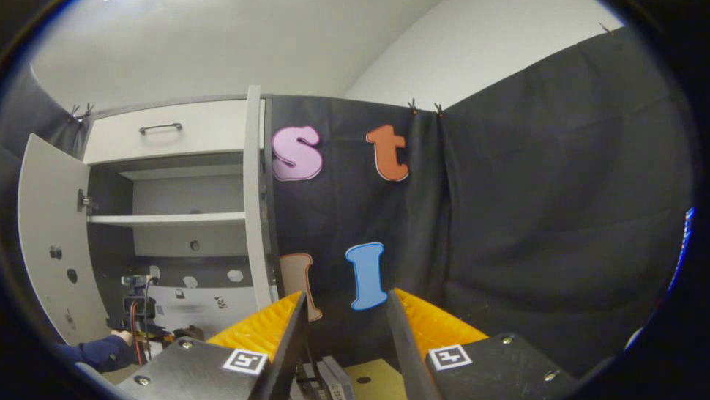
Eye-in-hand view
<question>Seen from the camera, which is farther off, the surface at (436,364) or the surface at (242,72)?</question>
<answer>the surface at (242,72)</answer>
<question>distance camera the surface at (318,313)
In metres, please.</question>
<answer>0.78 m</answer>
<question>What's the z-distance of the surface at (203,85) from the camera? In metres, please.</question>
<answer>2.02 m</answer>
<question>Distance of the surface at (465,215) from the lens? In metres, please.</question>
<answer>0.96 m</answer>
